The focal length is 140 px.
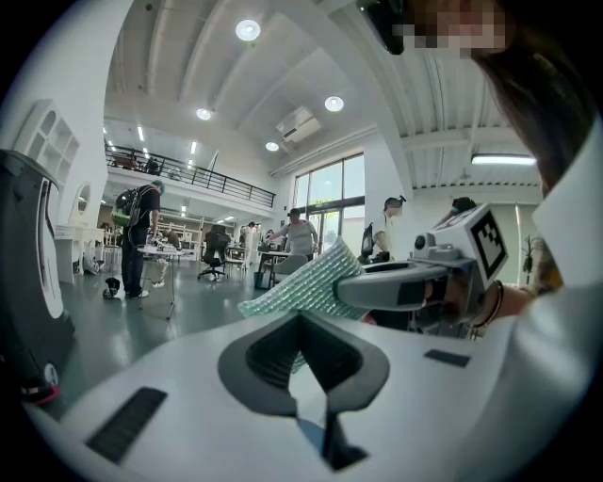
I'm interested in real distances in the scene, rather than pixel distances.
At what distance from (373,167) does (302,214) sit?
3108 mm

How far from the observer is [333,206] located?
186.48 inches

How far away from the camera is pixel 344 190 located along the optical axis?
449.8cm

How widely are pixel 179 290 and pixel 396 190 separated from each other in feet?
16.19

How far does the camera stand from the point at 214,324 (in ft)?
3.87

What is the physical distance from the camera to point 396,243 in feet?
10.07

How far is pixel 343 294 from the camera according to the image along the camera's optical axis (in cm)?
12.5

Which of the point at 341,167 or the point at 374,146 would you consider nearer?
the point at 374,146

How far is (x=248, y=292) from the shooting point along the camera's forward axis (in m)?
2.27

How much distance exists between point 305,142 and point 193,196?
472.5cm

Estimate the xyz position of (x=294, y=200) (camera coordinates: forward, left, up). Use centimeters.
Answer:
(606.9, 17.6, 173.7)

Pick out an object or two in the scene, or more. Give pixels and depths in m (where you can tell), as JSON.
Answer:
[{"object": "plate", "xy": [311, 436]}, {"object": "scrubber", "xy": [299, 288], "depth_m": 0.128}]

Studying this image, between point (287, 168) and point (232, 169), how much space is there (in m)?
2.38

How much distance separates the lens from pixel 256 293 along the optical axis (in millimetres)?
2276

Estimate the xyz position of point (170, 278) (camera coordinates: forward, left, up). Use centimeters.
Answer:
(206.1, 239.7, -70.7)

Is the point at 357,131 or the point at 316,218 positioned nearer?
the point at 357,131

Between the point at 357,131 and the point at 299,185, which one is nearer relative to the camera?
the point at 357,131

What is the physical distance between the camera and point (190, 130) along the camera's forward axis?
3680 mm
